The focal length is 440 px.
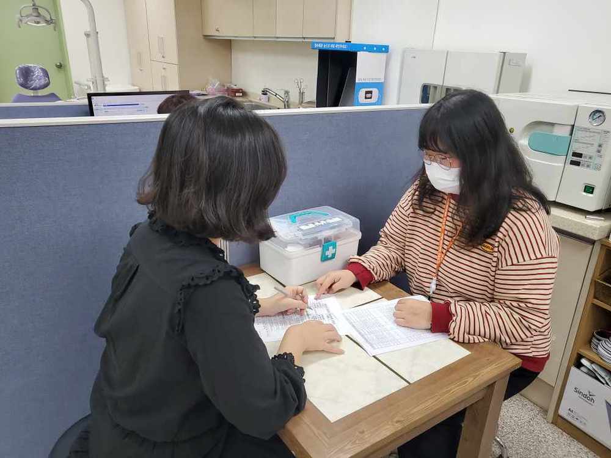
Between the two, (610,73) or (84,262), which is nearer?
(84,262)

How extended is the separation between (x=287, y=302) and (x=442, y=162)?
0.53m

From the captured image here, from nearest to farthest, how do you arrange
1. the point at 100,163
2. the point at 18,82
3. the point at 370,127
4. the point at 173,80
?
the point at 100,163
the point at 370,127
the point at 18,82
the point at 173,80

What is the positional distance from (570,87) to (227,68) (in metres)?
3.61

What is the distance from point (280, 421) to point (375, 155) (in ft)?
3.72

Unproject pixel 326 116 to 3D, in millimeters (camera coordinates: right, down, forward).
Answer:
(69, -367, 1453)

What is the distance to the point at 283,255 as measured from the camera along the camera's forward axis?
1244 millimetres

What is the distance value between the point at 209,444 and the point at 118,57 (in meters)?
5.71

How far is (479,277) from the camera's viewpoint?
45.6 inches

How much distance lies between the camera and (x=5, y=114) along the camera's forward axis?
1.93m

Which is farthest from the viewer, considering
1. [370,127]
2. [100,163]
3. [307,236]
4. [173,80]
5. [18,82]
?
[173,80]

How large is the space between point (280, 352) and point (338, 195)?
2.63ft

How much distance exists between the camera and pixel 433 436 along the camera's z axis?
1.23 meters

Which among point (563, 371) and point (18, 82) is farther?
point (18, 82)

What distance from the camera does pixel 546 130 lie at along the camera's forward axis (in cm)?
158

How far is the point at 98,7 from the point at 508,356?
577 cm

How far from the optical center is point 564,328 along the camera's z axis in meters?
1.63

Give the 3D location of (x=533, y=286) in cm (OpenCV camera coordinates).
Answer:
(54, 14, 105)

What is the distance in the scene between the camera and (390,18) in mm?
2912

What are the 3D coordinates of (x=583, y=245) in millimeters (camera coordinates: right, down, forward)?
(950, 57, 1519)

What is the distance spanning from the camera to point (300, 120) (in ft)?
4.57

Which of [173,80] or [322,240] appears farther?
[173,80]

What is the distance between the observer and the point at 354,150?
5.21ft
